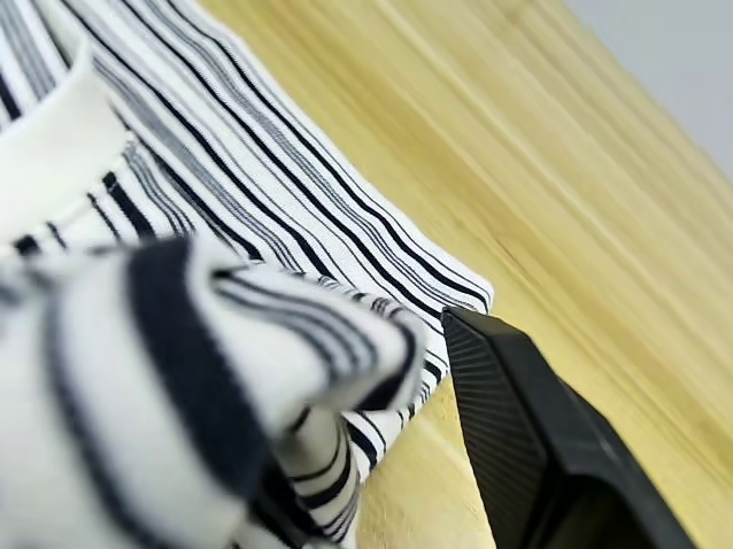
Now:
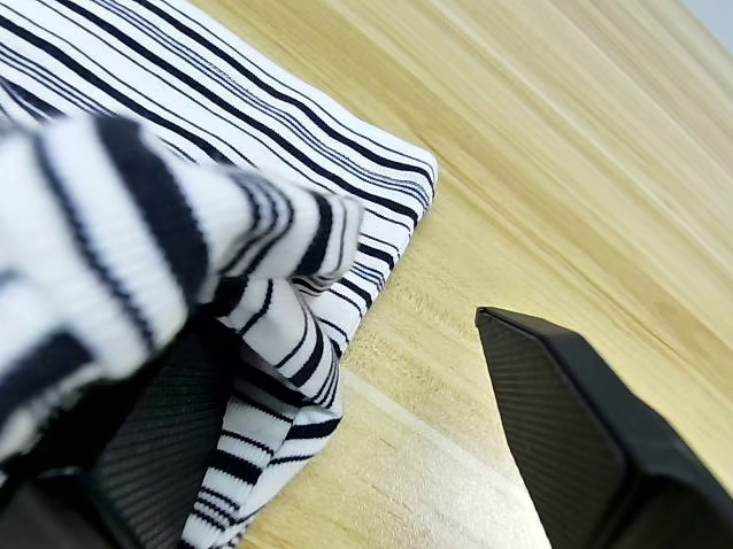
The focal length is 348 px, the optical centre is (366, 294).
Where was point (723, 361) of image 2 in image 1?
out of view
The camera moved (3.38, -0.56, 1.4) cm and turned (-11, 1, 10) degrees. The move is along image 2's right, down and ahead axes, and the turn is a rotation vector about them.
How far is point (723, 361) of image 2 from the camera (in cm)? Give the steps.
Same point in image 1: out of view, so can't triangulate
Estimated depth ≈ 20.6 cm
